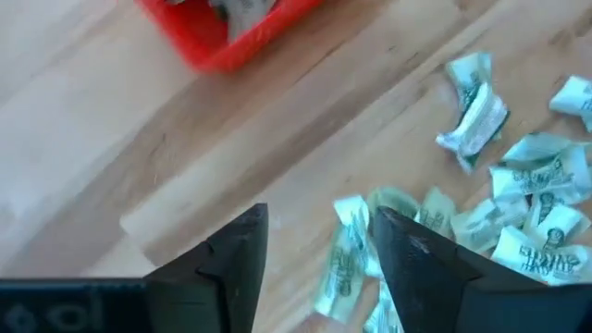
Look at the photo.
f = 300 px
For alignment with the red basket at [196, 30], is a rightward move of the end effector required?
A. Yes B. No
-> B.
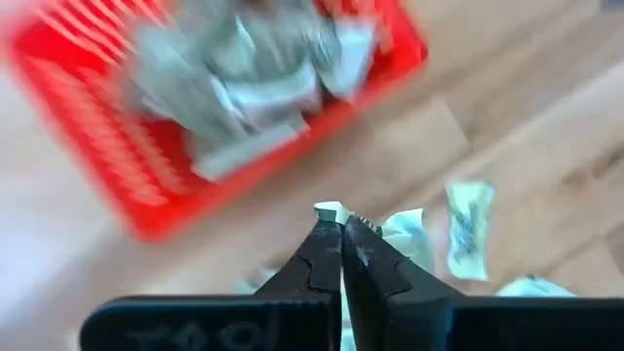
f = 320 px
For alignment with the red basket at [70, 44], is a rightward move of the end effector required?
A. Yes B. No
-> B.
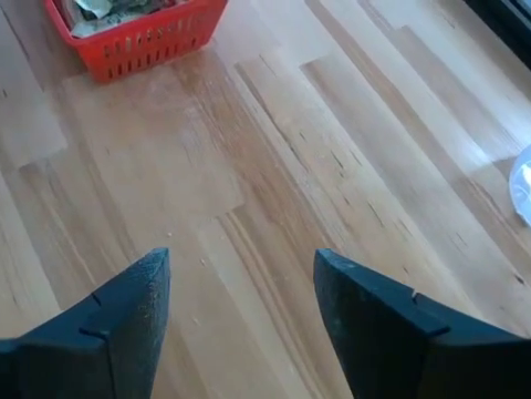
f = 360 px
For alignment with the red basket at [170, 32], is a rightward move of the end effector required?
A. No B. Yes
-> A.
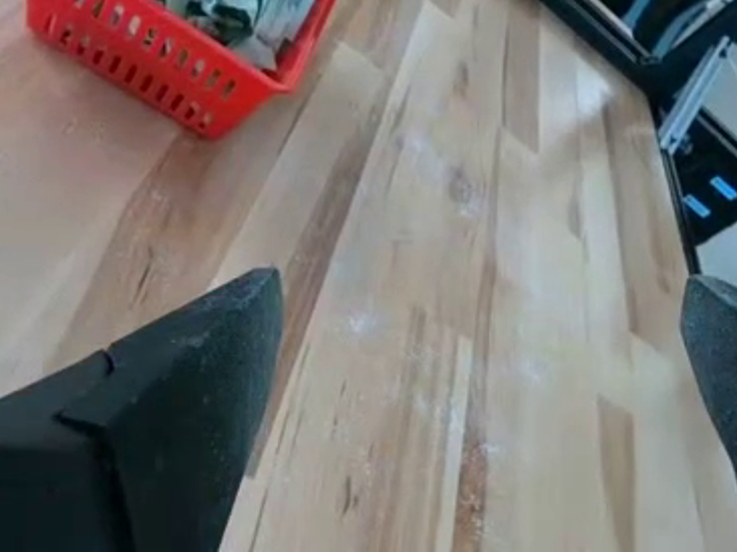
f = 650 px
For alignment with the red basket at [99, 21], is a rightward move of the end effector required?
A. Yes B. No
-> B.
